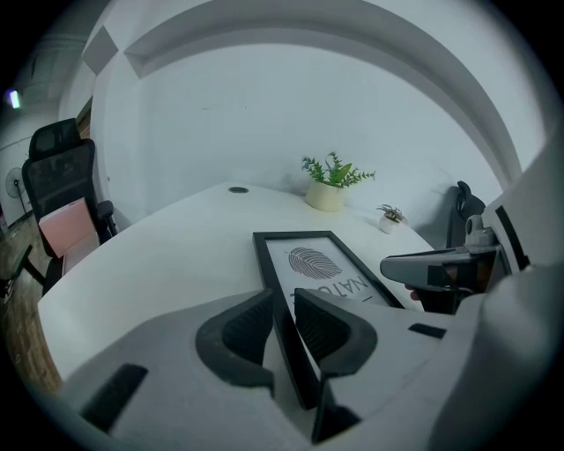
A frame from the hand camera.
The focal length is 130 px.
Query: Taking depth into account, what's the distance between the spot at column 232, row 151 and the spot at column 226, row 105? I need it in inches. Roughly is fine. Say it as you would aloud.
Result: seven inches
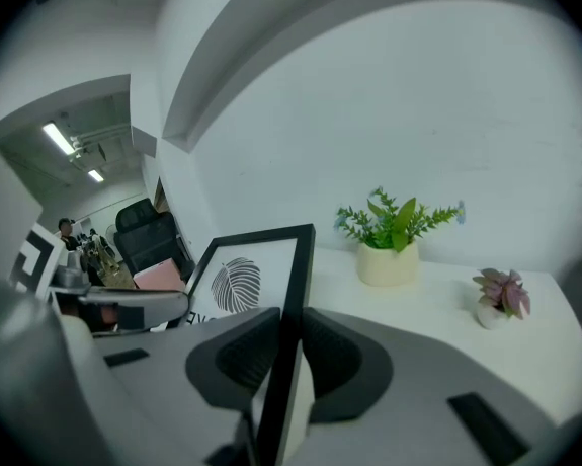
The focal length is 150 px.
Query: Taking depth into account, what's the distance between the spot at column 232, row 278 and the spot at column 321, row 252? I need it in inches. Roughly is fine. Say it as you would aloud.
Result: thirteen inches
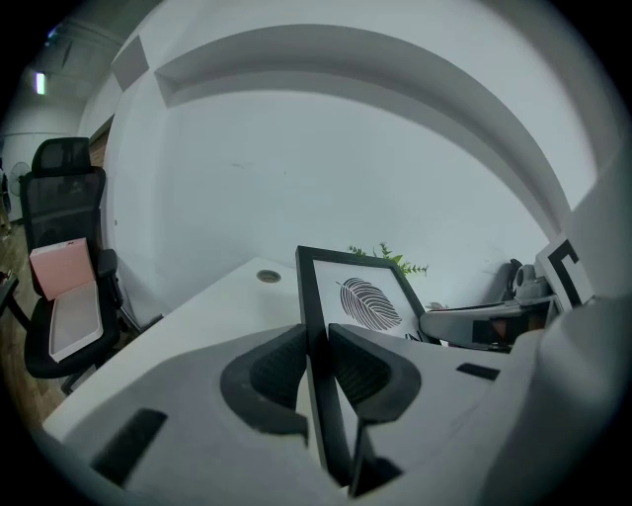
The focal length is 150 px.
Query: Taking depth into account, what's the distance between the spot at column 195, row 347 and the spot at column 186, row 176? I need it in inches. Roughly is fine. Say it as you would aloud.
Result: twenty-five inches
